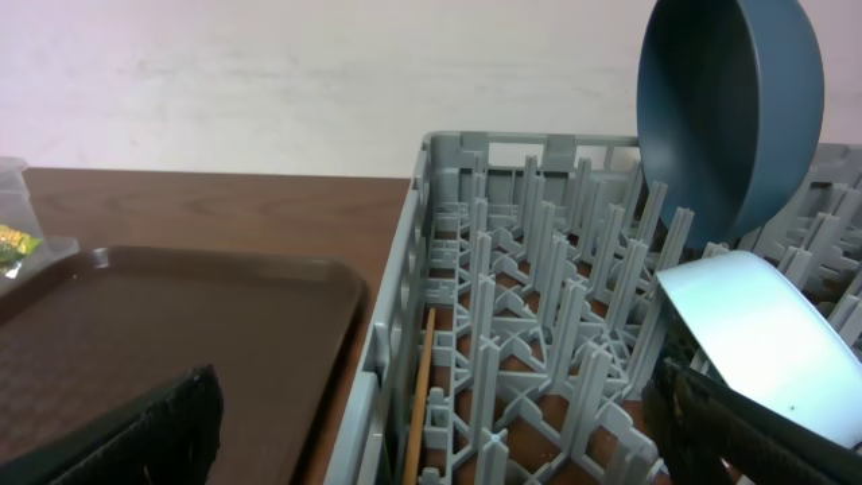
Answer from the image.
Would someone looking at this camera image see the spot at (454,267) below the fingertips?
No.
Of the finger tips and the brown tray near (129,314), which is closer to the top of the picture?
The brown tray near (129,314) is nearer the top of the picture than the finger tips.
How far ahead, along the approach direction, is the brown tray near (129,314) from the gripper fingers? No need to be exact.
Approx. 23cm.
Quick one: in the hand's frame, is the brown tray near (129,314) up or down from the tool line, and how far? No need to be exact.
It's 14cm down in the gripper's frame.
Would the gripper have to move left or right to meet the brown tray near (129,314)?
Left for the brown tray near (129,314).
